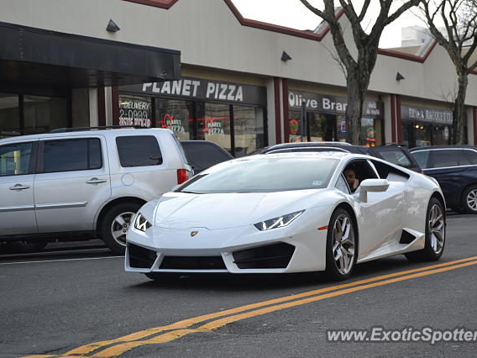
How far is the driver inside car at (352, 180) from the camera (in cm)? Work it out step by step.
Endpoints: (347, 169), (355, 191)
Actual size ≈ 25.1 cm
Apparent size = √((355 − 347)² + (191 − 169)²) = 23 px
Focal length ≈ 920 px
Distance from the camera = focal length × actual size ÷ apparent size = 920 × 25.1 ÷ 23 = 1004.0 cm
